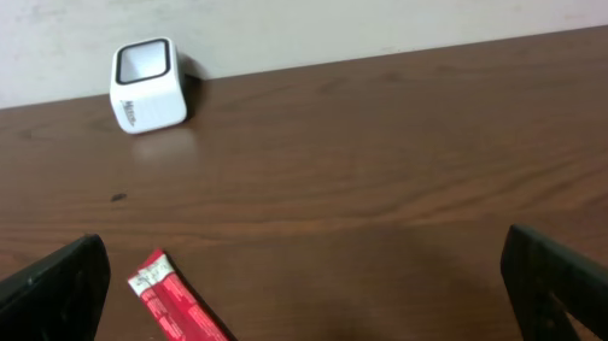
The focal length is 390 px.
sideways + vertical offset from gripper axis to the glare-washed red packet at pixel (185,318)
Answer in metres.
left 0.075, down 0.154
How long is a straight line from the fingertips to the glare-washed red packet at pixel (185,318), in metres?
0.203
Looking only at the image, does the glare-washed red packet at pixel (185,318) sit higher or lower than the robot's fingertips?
lower
